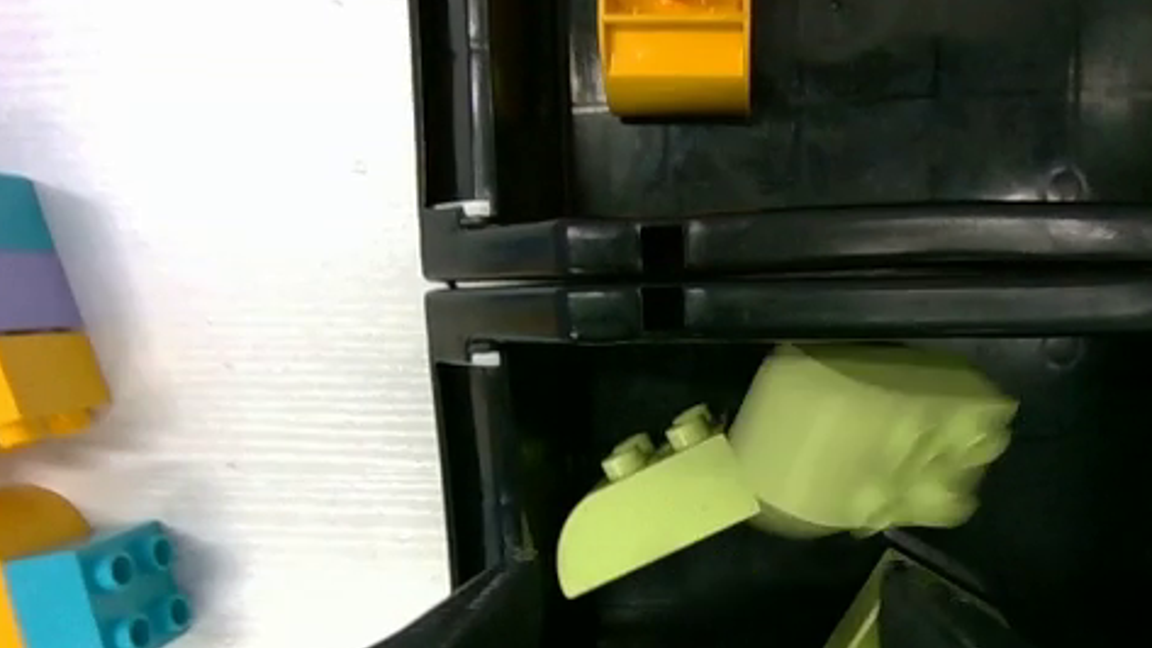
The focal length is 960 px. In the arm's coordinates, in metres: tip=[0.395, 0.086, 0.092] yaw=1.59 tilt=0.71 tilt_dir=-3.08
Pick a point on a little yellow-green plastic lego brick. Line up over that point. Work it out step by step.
Little yellow-green plastic lego brick: at (661, 500)
Going straight down, the gripper lands at: (719, 509)
Gap right in the image ≈ -0.012 m
Gap up in the image ≈ 0.002 m
Image right, in the arm's axes = (cos(yaw), sin(yaw)) = (cos(1.59), sin(1.59)) = (-0.019, 1.000)
Image up, in the arm's axes = (-sin(yaw), cos(yaw)) = (-1.000, -0.019)
Move = gap right * image right + gap up * image up = -0.012 * (-0.019, 1.000) + 0.002 * (-1.000, -0.019) = (-0.002, -0.012) m
New position = tip + move = (0.395, 0.086) + (-0.002, -0.012) = (0.393, 0.074) m
Distance to move = sqrt((-0.002)^2 + (-0.012)^2) = 0.012 m
Lined up before the move (within 0.02 m)? 0.012 < 0.02, so yes
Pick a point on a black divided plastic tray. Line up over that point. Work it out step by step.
Black divided plastic tray: at (1058, 62)
Going straight down, the gripper lands at: (719, 509)
Gap right in the image ≈ 0.077 m
Gap up in the image ≈ 0.097 m
Image right, in the arm's axes = (cos(yaw), sin(yaw)) = (cos(1.59), sin(1.59)) = (-0.019, 1.000)
Image up, in the arm's axes = (-sin(yaw), cos(yaw)) = (-1.000, -0.019)
Move = gap right * image right + gap up * image up = 0.077 * (-0.019, 1.000) + 0.097 * (-1.000, -0.019) = (-0.098, 0.075) m
New position = tip + move = (0.395, 0.086) + (-0.098, 0.075) = (0.297, 0.161) m
Distance to move = sqrt((-0.098)^2 + 0.075^2) = 0.123 m
Lined up before the move (within 0.02 m)? 0.123 >= 0.02, so no
